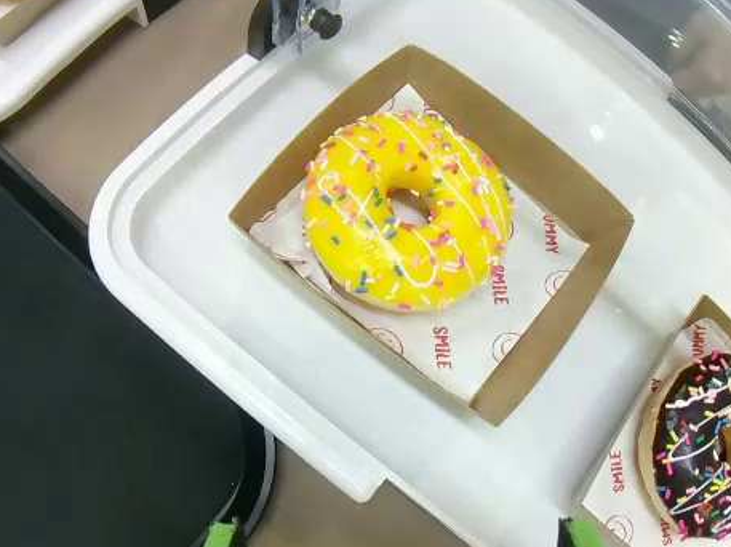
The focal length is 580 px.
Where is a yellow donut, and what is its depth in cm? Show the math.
Location: (399, 266)
Edges: (344, 128), (466, 291)
Span in pixels = sqrt((466 - 344)^2 + (291 - 128)^2) = 204 px
True span ≈ 8.8 cm
Distance from the camera = focal length * true span / span in pixels = 580 * 8.8 / 204 = 25.0 cm
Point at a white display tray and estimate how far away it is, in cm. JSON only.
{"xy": [344, 407], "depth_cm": 24.6}
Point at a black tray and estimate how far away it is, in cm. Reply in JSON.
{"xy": [53, 461], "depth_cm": 23.3}
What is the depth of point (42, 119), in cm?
25.8
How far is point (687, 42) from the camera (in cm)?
25.5
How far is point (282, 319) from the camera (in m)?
0.249
